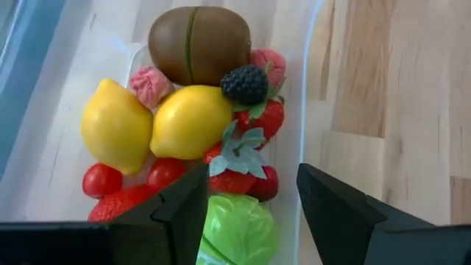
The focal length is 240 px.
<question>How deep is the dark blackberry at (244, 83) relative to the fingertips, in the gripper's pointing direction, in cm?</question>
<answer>3.9 cm</answer>
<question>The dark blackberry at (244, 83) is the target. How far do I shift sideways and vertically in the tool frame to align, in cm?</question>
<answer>0.6 cm to the left, then 3.7 cm up</answer>
